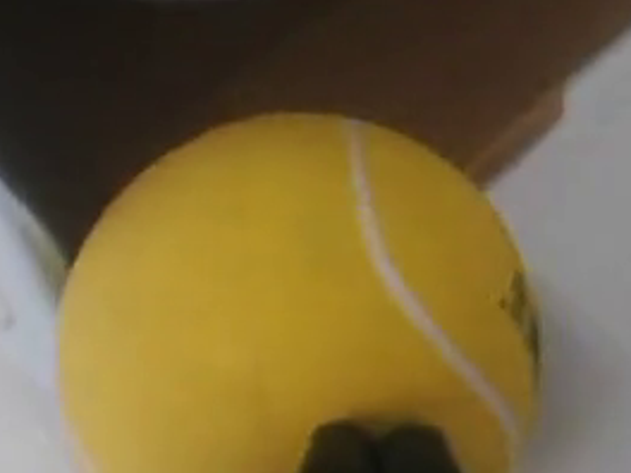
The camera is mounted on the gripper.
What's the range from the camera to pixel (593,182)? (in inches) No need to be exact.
8
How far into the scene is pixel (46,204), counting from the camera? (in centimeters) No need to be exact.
22
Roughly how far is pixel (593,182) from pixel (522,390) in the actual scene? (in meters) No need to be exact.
0.08
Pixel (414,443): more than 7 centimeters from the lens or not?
yes
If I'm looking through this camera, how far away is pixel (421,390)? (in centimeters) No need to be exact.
12
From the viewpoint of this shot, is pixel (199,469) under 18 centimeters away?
yes
